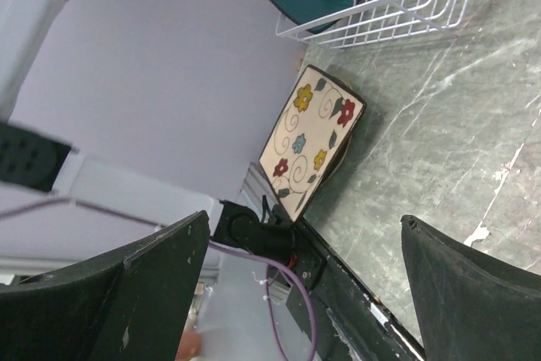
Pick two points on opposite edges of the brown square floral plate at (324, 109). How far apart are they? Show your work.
Physical span: about 21.5 cm
Opposite edges: (275, 194), (339, 81)
Span in pixels = sqrt((339 - 275)^2 + (194 - 81)^2) = 130 px
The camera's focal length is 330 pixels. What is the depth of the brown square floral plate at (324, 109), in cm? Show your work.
Depth = focal length * physical span / span in pixels = 330 * 21.5 / 130 = 54.6 cm
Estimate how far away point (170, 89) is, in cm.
66.0
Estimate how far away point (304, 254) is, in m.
0.514
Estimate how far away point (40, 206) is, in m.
0.631
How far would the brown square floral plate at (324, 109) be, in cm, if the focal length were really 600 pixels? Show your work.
Depth = focal length * physical span / span in pixels = 600 * 21.5 / 130 = 99.2 cm
